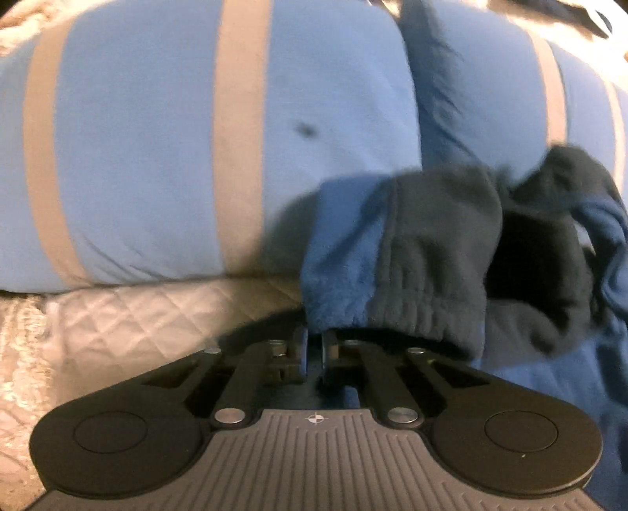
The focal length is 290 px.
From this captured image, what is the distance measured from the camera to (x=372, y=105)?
0.248m

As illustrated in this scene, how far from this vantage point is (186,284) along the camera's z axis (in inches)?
11.30

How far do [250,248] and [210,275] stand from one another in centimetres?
5.5

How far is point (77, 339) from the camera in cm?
22.6

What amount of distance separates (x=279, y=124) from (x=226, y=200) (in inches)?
3.17

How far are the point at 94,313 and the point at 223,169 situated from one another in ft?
0.705

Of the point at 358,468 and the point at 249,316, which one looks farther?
the point at 249,316

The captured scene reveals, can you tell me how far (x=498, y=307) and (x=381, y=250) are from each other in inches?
5.81

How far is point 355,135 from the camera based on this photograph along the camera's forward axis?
0.823ft

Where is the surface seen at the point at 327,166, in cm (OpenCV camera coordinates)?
(0.9, -8.7, 25.4)

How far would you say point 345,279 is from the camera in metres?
0.151

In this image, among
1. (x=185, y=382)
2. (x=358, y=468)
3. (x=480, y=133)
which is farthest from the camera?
(x=480, y=133)

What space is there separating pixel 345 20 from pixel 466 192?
21.4cm

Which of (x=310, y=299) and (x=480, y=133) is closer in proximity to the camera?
(x=310, y=299)

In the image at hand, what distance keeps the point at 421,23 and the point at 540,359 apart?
36.0 cm

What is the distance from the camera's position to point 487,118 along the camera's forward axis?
10.23 inches

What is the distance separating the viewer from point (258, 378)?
0.245 ft

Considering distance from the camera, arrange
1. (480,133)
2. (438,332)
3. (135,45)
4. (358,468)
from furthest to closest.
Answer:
(480,133) → (135,45) → (438,332) → (358,468)

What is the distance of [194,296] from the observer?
0.905 ft

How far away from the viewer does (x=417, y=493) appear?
0.120 feet

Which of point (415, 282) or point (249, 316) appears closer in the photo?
point (415, 282)

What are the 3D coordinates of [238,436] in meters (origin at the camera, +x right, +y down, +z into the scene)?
(-0.017, 0.036, 0.052)

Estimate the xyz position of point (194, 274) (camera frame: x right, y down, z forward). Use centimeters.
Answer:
(-13.0, 1.1, 28.8)
